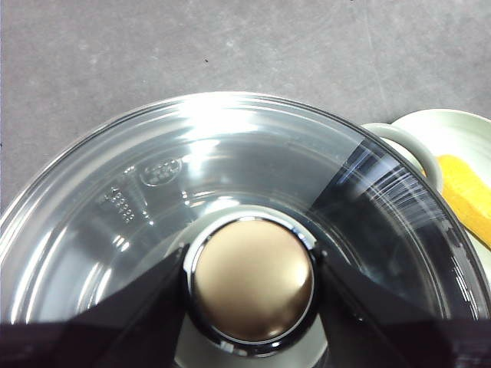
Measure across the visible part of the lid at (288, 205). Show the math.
Physical size ≈ 22.7 cm
Endpoints: (7, 209), (443, 204)
Size in pixels = √((443 − 7)² + (209 − 204)²) = 436 px
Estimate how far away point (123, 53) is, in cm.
40.6
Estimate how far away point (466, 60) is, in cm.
45.9
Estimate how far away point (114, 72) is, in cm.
39.3
